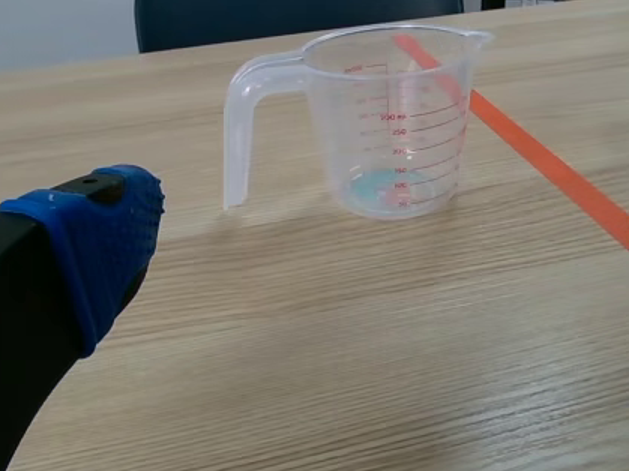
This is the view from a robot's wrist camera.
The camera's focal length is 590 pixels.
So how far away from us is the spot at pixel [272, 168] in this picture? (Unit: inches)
about 15.3 in

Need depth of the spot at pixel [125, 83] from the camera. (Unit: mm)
about 567 mm

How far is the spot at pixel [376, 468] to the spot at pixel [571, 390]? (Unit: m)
about 0.079 m

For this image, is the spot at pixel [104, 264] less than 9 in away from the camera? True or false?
true

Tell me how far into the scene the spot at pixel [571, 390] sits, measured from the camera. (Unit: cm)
about 21.5 cm

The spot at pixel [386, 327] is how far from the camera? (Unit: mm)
about 254 mm

